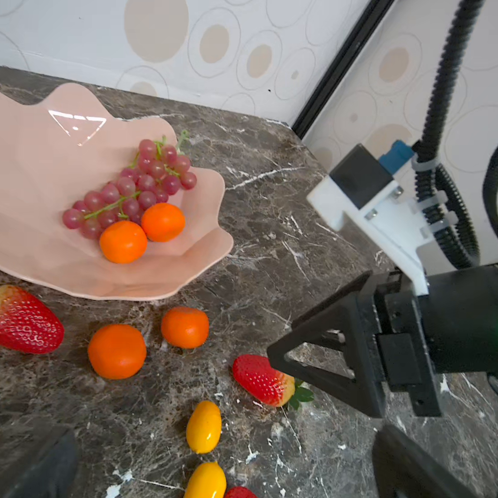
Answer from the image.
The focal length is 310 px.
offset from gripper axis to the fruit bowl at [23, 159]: left: 19.0 centimeters, then up: 4.6 centimeters
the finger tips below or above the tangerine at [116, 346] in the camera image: below
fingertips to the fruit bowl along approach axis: 25.0 centimeters
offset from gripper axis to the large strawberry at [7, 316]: left: 14.4 centimeters, then down: 3.1 centimeters
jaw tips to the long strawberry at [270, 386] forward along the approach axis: 13.7 centimeters
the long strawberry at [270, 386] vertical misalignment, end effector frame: down: 11.9 centimeters
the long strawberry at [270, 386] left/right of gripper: right
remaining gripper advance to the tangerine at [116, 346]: 11.8 centimeters
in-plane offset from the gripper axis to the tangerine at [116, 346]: left: 7.7 centimeters, then down: 6.0 centimeters
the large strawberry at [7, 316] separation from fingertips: 18.6 centimeters
